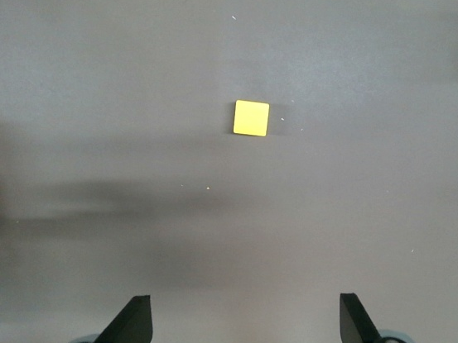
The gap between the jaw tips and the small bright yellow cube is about 13.9 inches.
